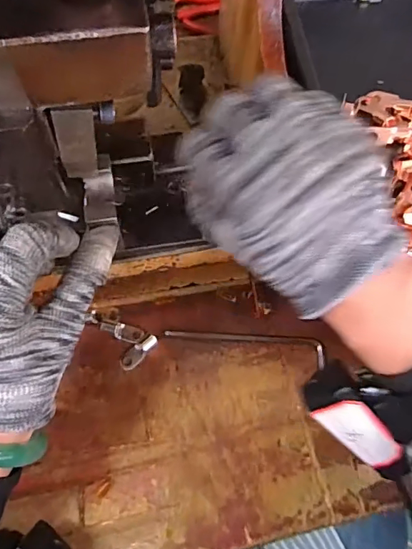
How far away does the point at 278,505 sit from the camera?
0.33m

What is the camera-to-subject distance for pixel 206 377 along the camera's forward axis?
357 mm

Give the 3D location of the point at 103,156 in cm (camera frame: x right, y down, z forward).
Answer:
(-5.5, -6.4, 25.8)

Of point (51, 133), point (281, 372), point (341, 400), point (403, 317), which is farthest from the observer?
point (281, 372)

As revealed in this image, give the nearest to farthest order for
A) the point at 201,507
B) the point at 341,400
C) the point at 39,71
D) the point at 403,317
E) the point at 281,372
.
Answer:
the point at 39,71 < the point at 403,317 < the point at 341,400 < the point at 201,507 < the point at 281,372

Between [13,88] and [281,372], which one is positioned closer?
[13,88]

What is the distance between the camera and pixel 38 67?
0.15 metres

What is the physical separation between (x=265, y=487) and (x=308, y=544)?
8.05 inches

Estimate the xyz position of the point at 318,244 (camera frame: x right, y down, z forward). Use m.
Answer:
(0.051, -0.014, 0.220)

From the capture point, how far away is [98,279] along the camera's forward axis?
245 millimetres

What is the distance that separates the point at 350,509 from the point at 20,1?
34.0cm

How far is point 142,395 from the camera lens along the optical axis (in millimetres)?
350

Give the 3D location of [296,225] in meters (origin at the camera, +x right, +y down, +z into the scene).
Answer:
(0.040, -0.022, 0.213)

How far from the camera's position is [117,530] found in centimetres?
31.8

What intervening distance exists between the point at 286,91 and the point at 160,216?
10.9 centimetres

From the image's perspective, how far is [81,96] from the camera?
0.16 metres

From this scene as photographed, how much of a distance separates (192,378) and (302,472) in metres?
0.10

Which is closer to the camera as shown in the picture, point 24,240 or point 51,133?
point 51,133

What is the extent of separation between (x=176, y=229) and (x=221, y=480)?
6.89 inches

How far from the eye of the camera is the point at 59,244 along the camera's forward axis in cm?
22.6

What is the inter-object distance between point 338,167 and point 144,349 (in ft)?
0.66

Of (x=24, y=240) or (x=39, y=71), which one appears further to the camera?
(x=24, y=240)

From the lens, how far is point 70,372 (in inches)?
13.80
